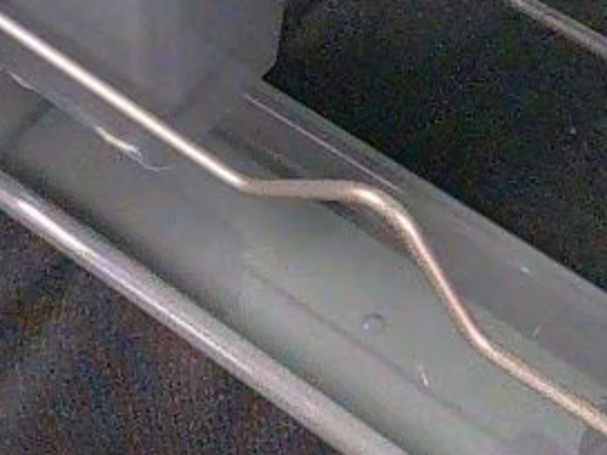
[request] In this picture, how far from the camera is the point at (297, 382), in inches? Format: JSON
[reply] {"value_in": 7.5}
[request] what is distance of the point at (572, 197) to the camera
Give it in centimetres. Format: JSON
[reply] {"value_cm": 25.1}
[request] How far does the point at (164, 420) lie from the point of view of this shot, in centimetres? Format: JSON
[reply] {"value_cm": 20.1}
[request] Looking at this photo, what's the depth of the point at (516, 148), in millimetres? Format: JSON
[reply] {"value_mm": 257}
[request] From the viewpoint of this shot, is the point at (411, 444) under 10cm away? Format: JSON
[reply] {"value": false}
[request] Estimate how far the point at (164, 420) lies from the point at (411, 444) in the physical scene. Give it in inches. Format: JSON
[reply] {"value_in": 2.2}
